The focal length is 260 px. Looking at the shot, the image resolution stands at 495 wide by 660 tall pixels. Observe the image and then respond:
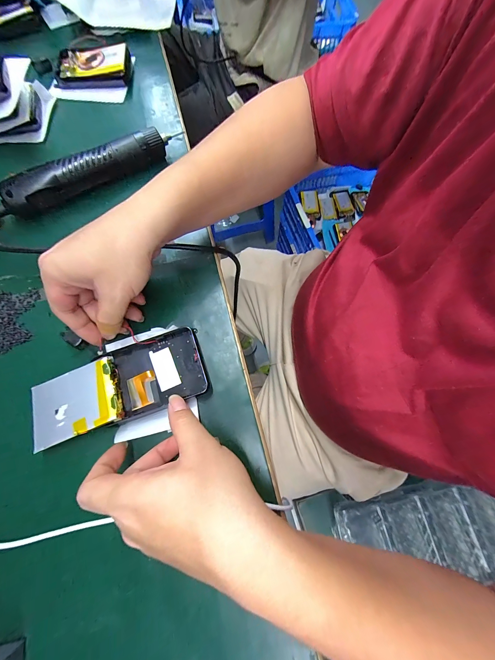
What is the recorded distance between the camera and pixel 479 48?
0.163m

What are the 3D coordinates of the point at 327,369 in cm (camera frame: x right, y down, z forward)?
(9.7, 4.9, 30.4)

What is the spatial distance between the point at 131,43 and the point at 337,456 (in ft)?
2.428

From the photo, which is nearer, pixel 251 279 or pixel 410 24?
pixel 410 24

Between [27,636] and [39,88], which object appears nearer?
[27,636]

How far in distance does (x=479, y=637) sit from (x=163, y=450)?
9.78 inches

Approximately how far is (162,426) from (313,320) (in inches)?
8.32

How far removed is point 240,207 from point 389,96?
0.516 ft

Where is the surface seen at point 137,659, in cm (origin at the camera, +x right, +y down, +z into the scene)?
(-8.4, 25.4, 18.6)

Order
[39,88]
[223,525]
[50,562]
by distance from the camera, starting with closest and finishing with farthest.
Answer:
[223,525] → [50,562] → [39,88]

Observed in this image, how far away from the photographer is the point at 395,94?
0.213 metres

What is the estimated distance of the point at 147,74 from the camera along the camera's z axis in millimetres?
428

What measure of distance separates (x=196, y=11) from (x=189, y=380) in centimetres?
145.4

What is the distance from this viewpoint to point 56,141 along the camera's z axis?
1.241 ft

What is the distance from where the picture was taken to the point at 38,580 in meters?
0.202

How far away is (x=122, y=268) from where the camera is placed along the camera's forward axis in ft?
0.704

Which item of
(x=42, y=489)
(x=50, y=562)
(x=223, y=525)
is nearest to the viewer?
(x=223, y=525)

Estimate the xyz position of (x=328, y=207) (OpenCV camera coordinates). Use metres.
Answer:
(0.306, -0.449, 0.972)

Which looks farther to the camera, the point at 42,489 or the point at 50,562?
the point at 42,489

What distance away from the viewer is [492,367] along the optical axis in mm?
171

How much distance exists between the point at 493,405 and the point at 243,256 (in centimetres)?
42.8

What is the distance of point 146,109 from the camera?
1.308ft

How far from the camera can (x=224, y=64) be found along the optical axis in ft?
2.263
